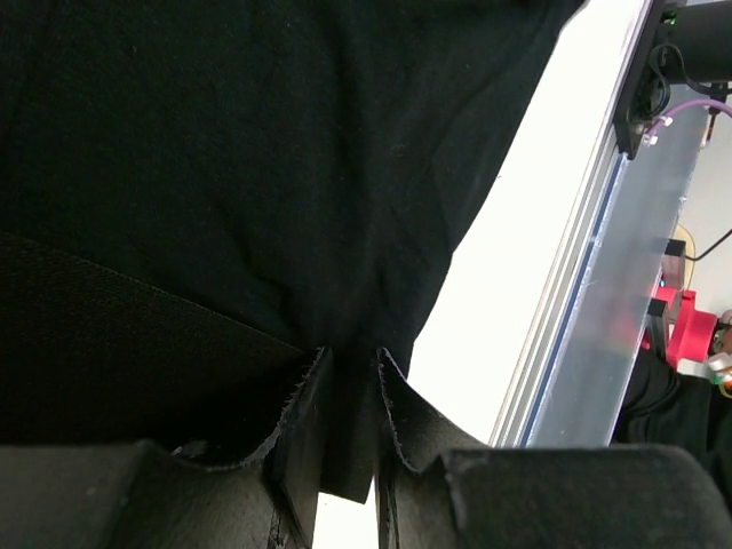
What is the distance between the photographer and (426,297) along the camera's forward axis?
170 millimetres

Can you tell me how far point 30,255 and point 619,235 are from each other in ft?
1.642

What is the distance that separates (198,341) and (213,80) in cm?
5.9

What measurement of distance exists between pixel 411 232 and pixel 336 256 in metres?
0.035

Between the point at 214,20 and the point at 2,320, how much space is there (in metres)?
0.071

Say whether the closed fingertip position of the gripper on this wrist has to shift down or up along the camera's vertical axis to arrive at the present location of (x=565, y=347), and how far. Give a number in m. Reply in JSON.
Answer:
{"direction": "down", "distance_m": 0.036}

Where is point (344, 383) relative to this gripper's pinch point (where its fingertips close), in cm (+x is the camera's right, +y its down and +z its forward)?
(-0.2, 1.1, 0.3)

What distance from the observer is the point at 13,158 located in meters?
0.074

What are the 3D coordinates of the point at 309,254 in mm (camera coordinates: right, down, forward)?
(-18, -7, 125)

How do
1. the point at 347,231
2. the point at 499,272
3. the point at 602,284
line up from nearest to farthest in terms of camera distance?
the point at 347,231 < the point at 499,272 < the point at 602,284

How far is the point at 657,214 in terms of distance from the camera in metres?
0.628

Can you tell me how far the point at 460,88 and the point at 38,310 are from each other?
0.476 feet

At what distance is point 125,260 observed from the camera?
0.297 feet

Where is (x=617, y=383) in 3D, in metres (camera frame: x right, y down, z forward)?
(0.369, 0.160, 0.670)

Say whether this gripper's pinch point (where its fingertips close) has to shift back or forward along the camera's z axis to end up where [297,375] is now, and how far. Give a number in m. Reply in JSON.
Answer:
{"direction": "back", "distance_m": 0.032}

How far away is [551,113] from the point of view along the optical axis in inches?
10.73

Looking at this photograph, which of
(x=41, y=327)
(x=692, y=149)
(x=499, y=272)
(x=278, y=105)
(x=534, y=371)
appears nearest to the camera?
(x=41, y=327)

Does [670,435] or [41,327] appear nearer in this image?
[41,327]

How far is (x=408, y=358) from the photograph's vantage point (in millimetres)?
176

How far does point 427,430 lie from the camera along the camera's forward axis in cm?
8.0

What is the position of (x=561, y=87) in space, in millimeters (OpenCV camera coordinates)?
(117, -119, 275)

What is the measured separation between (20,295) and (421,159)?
0.120 m

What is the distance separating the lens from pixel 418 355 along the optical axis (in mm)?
207

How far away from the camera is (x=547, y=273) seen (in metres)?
0.331

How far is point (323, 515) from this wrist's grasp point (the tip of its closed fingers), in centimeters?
7.7
